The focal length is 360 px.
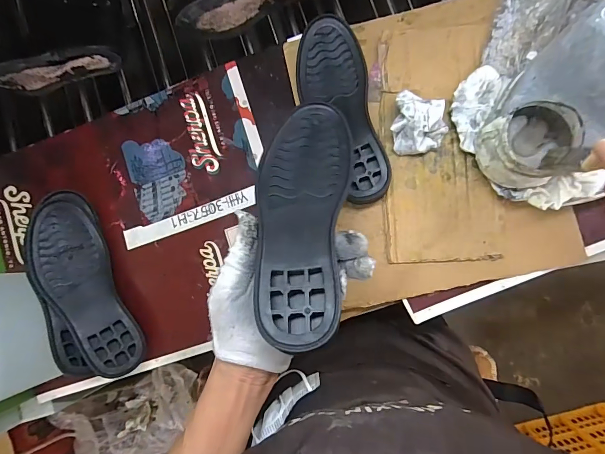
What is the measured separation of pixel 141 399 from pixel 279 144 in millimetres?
1079

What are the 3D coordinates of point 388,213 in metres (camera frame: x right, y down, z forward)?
(0.094, -0.015, 0.399)

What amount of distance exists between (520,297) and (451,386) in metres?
0.874

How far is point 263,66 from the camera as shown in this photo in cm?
44.6

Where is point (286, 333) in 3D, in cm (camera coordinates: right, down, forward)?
(-1.1, 7.2, 24.5)

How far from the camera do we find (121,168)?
1.553 feet

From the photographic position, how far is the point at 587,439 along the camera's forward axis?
3.169ft

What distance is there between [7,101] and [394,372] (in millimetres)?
634

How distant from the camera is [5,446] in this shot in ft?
2.763

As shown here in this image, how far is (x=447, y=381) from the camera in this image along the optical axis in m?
0.389

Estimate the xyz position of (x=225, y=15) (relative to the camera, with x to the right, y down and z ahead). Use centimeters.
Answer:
(-9.7, -26.7, 45.9)

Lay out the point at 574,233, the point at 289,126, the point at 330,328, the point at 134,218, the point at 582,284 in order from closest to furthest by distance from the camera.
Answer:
the point at 330,328 → the point at 289,126 → the point at 574,233 → the point at 134,218 → the point at 582,284

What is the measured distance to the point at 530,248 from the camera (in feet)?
1.269

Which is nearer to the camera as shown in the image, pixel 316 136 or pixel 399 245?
pixel 316 136

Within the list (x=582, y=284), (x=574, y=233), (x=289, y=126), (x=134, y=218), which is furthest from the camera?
(x=582, y=284)

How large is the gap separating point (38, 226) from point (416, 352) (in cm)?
46.2

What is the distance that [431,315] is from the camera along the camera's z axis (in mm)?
395

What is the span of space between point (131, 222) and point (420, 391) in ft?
1.279

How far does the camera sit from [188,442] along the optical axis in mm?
303

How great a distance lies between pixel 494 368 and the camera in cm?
57.9

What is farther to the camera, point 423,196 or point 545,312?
point 545,312

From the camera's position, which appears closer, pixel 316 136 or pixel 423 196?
pixel 316 136

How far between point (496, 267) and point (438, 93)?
20.0 cm
